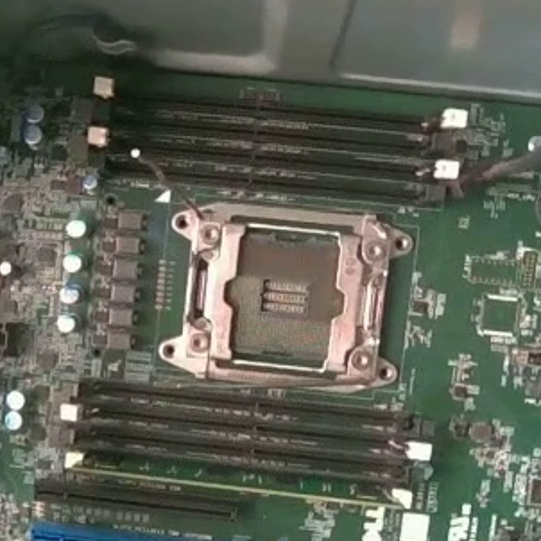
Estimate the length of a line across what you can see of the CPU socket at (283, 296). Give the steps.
Physical size ~ 8.4 cm
Endpoints: (187, 288), (381, 306)
Apparent size = sqrt((381 - 187)**2 + (306 - 288)**2) = 195 px
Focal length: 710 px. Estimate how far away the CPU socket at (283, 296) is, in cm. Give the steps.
Distance from the camera = focal length * physical size / apparent size = 710 * 8.4 / 195 = 30.6 cm
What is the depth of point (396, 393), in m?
0.309
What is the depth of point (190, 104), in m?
0.304
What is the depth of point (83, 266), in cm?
31.2
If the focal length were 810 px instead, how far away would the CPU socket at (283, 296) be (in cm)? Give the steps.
Distance from the camera = focal length * physical size / apparent size = 810 * 8.4 / 195 = 34.9 cm
